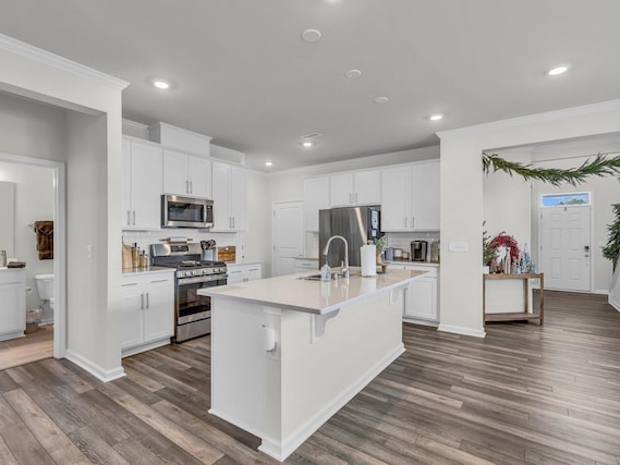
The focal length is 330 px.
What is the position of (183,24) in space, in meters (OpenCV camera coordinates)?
(-0.84, -1.38, 2.19)

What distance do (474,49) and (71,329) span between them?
445 centimetres

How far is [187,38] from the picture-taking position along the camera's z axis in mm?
2347

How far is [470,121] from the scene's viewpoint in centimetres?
412

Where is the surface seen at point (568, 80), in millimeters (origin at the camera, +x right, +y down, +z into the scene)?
(2299, -1362, 3073)

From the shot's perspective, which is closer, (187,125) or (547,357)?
(547,357)

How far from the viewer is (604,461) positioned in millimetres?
1977

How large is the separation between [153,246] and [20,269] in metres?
1.59

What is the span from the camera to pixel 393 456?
6.50 ft

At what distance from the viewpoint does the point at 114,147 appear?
9.80ft

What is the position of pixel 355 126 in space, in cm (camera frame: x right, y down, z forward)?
(58, -136, 433)

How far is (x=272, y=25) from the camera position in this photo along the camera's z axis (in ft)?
7.28

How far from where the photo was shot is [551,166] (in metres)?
7.08

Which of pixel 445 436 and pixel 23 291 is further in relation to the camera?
pixel 23 291

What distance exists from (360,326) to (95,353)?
2.46 m

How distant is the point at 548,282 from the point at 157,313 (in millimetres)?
8313

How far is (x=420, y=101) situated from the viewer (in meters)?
3.54

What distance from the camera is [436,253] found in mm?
5170

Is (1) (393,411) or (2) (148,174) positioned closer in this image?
(1) (393,411)

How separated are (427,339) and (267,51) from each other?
3643mm

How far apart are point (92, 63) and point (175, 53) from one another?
29.2 inches

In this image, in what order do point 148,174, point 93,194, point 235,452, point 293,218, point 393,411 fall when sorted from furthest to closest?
point 293,218 → point 148,174 → point 93,194 → point 393,411 → point 235,452

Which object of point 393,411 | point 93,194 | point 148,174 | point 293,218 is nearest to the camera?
point 393,411
